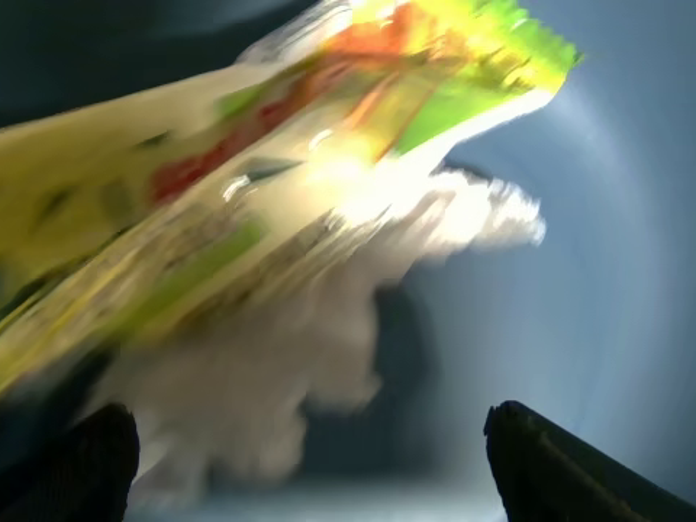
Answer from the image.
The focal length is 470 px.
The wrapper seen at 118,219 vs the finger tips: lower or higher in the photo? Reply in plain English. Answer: In the photo, the wrapper seen at 118,219 appears higher than the finger tips.
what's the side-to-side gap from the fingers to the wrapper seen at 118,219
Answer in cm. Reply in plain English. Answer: The left/right gap between the gripper fingers and the wrapper seen at 118,219 measures 4.0 centimeters left.
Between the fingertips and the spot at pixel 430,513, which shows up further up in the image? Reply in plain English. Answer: The fingertips are further up in the image.
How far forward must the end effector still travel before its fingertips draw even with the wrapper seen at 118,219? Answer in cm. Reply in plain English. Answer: Along the gripper's pointing direction, the wrapper seen at 118,219 lies ahead of the fingertips by 2.4 centimeters.
